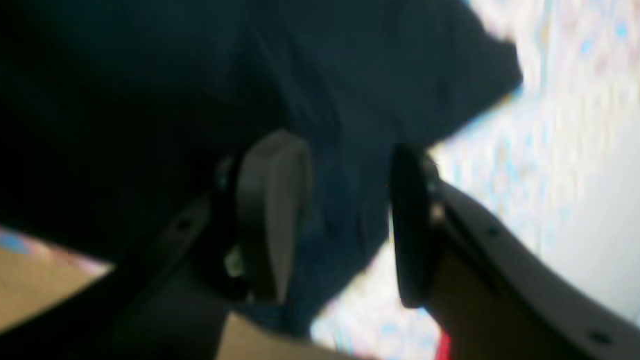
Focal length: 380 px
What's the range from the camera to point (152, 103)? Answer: Maybe 17.9 cm.
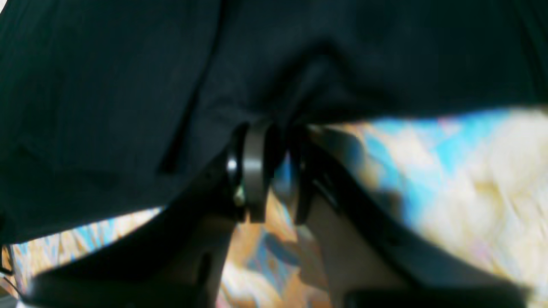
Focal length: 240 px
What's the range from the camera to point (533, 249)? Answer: Maybe 7.8 cm.
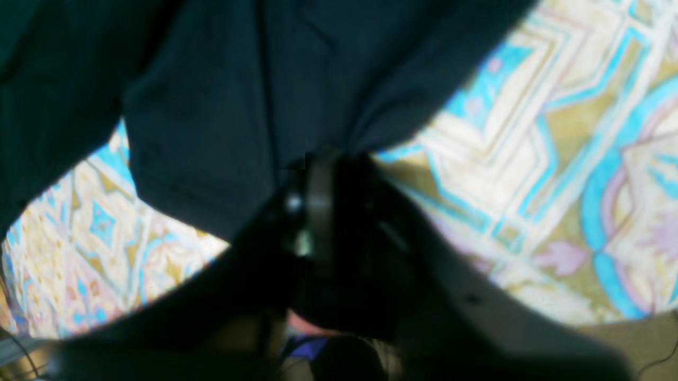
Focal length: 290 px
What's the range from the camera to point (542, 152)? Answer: Maybe 8.8 cm.
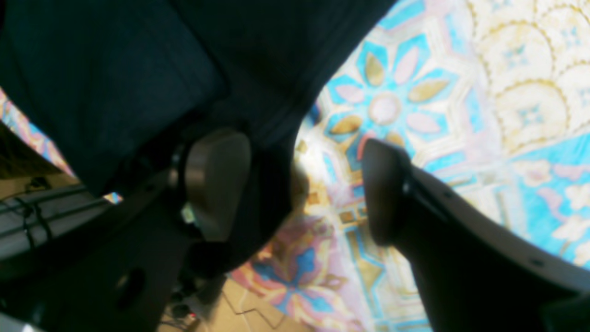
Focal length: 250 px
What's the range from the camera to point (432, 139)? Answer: Maybe 12.8 cm.
